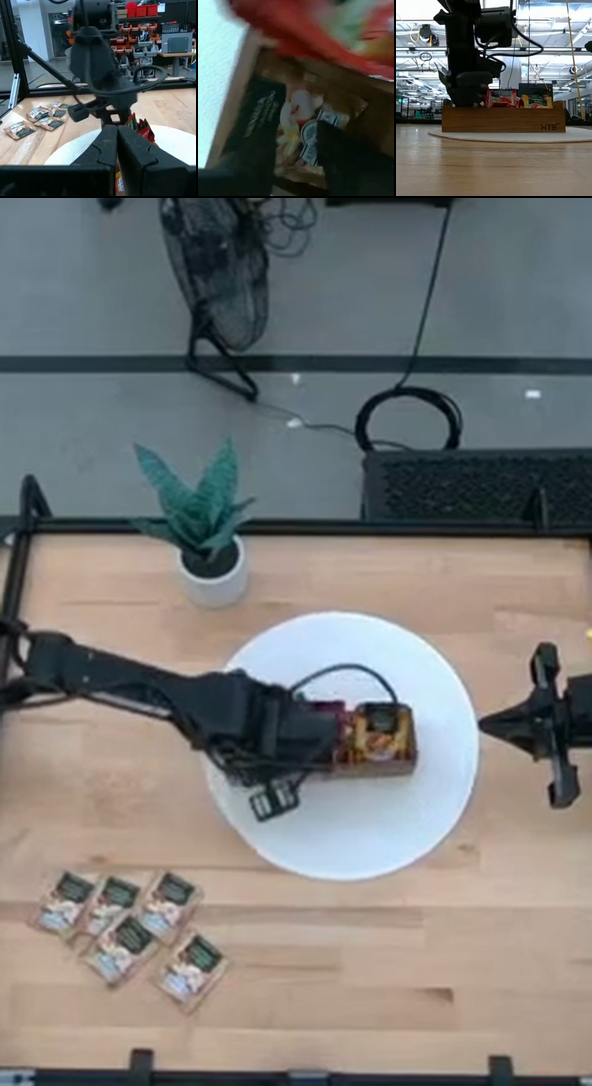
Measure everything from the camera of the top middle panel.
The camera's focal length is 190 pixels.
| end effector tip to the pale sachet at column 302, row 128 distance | 15 millimeters |
